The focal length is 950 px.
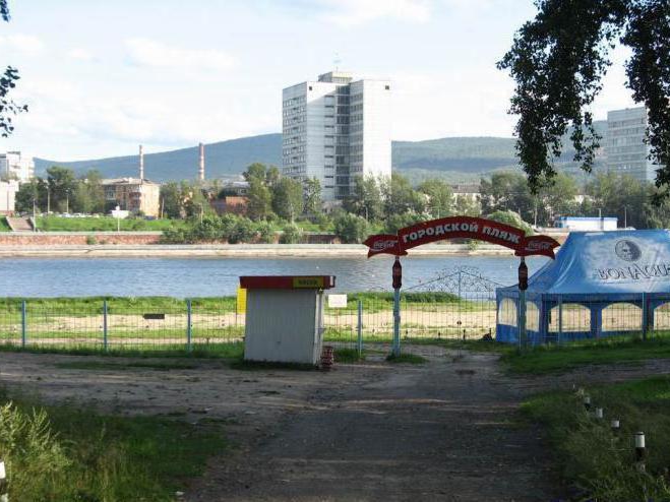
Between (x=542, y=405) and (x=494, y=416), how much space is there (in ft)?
2.72

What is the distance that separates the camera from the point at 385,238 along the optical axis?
98.1 feet

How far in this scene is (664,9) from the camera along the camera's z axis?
17.2 metres

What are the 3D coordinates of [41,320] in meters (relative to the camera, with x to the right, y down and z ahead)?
(-12.74, 3.02, 41.27)

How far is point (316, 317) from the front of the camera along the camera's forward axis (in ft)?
77.9

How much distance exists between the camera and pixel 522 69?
1937cm

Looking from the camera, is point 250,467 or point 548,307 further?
point 548,307

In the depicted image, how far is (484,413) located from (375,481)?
19.1 ft

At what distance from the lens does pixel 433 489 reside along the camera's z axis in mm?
10350

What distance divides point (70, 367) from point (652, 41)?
14937 mm

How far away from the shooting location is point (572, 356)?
25.0 metres

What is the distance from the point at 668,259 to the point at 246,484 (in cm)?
2635

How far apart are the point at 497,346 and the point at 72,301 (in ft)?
88.3

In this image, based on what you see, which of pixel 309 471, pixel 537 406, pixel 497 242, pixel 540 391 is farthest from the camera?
pixel 497 242

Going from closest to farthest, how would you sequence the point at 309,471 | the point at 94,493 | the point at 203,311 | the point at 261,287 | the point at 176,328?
the point at 94,493 < the point at 309,471 < the point at 261,287 < the point at 176,328 < the point at 203,311

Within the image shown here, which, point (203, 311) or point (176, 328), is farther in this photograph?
point (203, 311)

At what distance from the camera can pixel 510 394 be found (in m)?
18.8

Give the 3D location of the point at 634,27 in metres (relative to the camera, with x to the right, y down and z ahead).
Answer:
(5.84, -4.34, 18.60)

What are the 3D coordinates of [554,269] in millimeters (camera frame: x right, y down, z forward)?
(7698, 659, 33483)

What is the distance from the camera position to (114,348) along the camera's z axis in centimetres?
2966

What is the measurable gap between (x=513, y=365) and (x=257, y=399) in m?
9.51

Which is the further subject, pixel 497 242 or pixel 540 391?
pixel 497 242

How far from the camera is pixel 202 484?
420 inches
